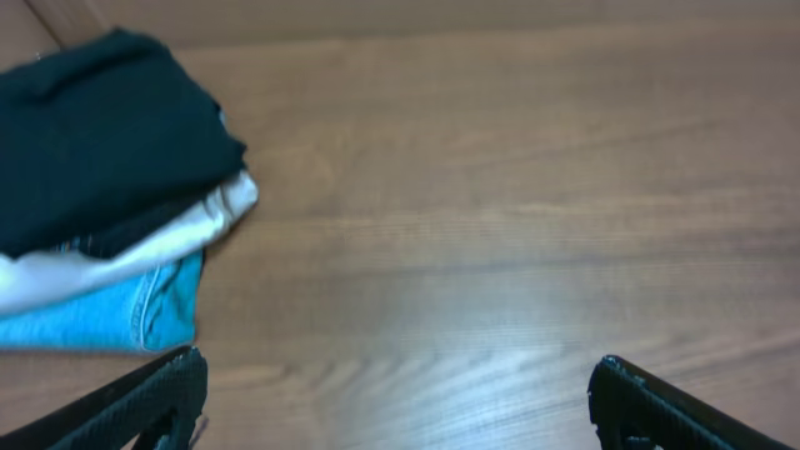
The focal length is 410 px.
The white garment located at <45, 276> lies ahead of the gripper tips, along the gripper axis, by 9 in.
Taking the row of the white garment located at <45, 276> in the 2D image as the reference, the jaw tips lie below it.
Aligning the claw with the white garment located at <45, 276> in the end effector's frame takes 12 in to the left and 5 in down.
